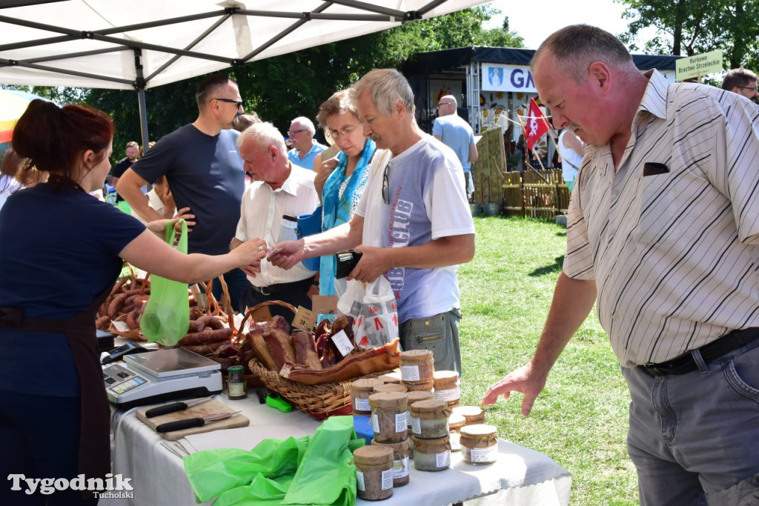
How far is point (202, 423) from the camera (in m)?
2.16
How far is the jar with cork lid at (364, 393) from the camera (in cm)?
198.8
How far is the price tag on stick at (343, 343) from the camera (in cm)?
233.6
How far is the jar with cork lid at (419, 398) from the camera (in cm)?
182.0
